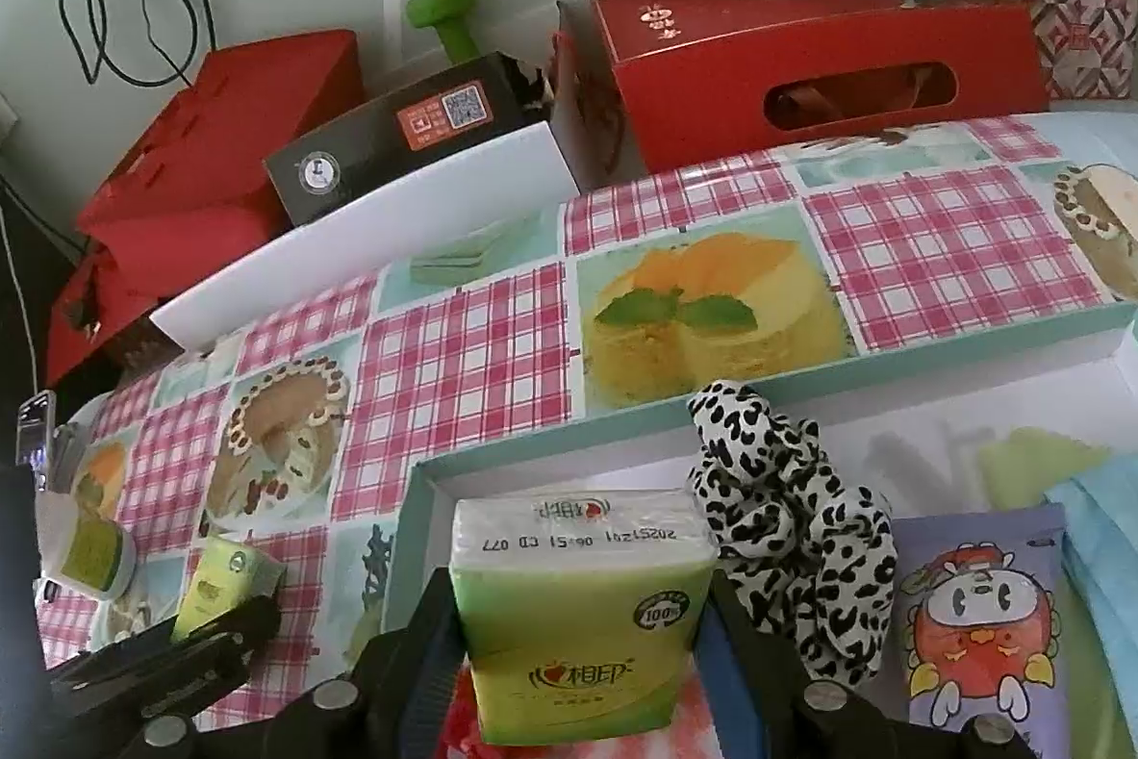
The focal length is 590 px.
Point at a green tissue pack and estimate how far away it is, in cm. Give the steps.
Position in the image: (580, 597)
Endpoints: (462, 625), (700, 608)
Apparent size = sqrt((700 - 462)^2 + (625 - 608)^2) = 239 px
Actual size ≈ 4.4 cm
Depth = focal length * actual size / apparent size = 590 * 4.4 / 239 = 10.9 cm
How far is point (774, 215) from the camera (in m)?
0.26
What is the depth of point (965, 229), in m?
0.22
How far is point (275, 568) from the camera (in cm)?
24.5
